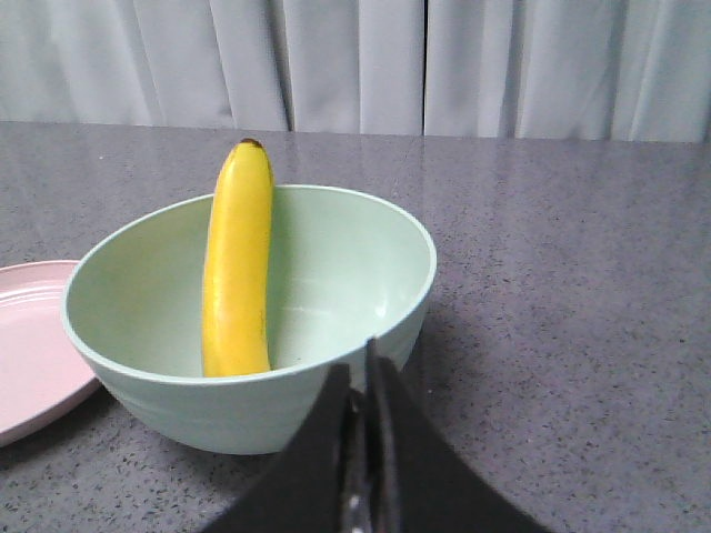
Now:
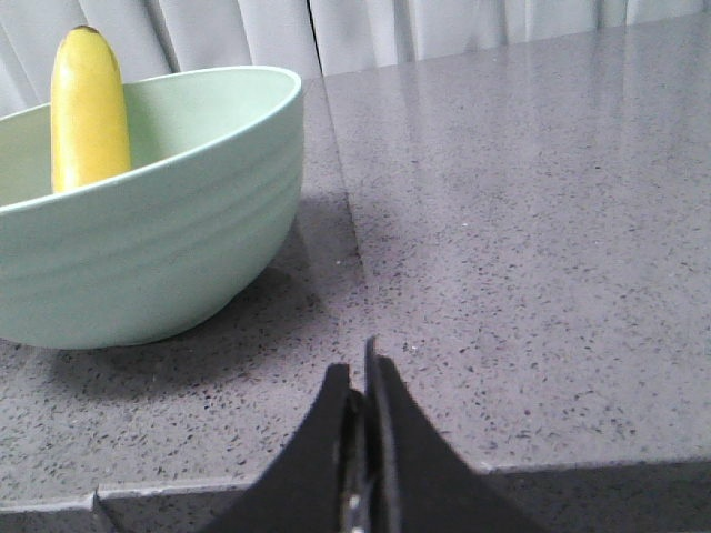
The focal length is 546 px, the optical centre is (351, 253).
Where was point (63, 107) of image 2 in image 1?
[224, 214]
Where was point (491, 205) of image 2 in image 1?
[575, 361]
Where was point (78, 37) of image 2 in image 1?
[245, 151]
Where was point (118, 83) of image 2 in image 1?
[270, 192]
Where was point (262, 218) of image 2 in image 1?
hidden
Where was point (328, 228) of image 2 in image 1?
[421, 344]
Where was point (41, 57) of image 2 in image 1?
[170, 70]
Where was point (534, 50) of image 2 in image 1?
[637, 156]
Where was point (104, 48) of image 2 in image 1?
[265, 163]
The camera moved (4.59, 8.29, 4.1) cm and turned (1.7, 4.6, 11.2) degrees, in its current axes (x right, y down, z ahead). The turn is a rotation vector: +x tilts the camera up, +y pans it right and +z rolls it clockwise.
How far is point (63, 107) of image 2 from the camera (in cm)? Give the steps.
In image 1: (224, 214)
Lens distortion: small
With the camera's turn undone = (224, 214) rotated by (-1.7, -4.6, -11.2) degrees = (174, 260)
Disparity in y = 260 − 107 = 153 px
Pixels from centre = 260 − 253 = 7 px
Depth = (focal length × move down − pixels from centre × move ahead) ÷ disparity = (546 × 8.29 − 7 × 4.1) ÷ 153 = (4526.34 − 28.7) ÷ 153 = 4497.64 ÷ 153 = 29.4 cm
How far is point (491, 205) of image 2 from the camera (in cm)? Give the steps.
In image 1: (575, 361)
Lens distortion: small
With the camera's turn undone = (575, 361) rotated by (-1.7, -4.6, -11.2) degrees = (544, 334)
Disparity in y = 334 − 205 = 129 px
Pixels from centre = 334 − 253 = 81 px
Depth = (focal length × move down − pixels from centre × move ahead) ÷ disparity = (546 × 8.29 − 81 × 4.1) ÷ 129 = (4526.34 − 332.1) ÷ 129 = 4194.24 ÷ 129 = 32.5 cm
